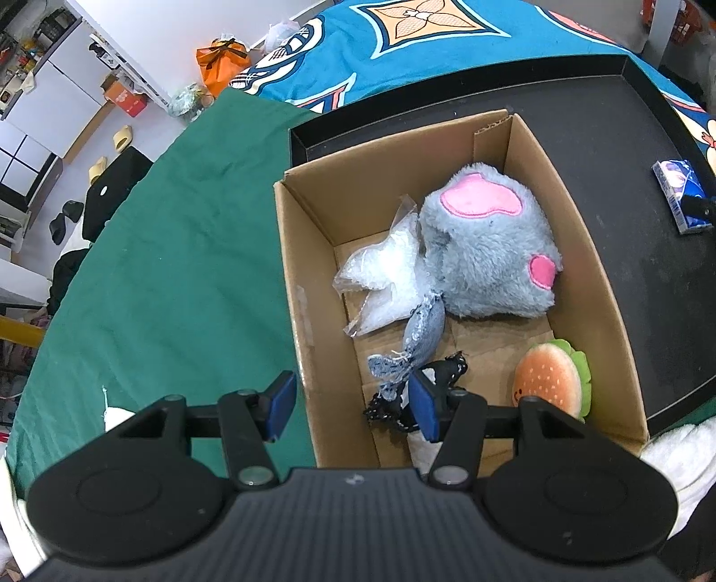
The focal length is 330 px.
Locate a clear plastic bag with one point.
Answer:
(389, 278)

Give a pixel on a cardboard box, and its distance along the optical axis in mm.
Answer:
(309,323), 172 mm

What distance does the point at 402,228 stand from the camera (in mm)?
216

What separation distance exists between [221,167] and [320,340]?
0.302 meters

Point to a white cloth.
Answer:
(671, 452)

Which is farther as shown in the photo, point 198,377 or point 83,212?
point 83,212

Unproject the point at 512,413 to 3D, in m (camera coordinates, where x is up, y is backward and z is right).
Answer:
(-0.035, -0.089, 0.048)

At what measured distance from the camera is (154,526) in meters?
0.039

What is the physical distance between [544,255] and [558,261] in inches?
0.46

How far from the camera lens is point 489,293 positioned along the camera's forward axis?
16.9 centimetres

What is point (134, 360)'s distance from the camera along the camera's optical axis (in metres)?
0.333

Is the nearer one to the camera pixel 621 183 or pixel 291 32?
pixel 621 183

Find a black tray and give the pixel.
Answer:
[649,287]

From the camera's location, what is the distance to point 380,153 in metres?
0.186

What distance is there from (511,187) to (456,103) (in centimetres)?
17.8

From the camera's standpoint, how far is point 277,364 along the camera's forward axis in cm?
27.5

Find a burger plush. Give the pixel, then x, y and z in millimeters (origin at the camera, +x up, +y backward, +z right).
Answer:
[548, 378], at (-46, -162, 111)

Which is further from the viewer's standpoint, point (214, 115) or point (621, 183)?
point (214, 115)

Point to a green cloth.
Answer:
(157, 269)

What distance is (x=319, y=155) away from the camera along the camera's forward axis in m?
0.323

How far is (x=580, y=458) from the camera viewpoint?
5.5cm

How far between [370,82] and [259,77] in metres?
0.180

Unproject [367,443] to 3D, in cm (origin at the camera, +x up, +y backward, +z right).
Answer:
(-9.5, -20.3, 0.9)
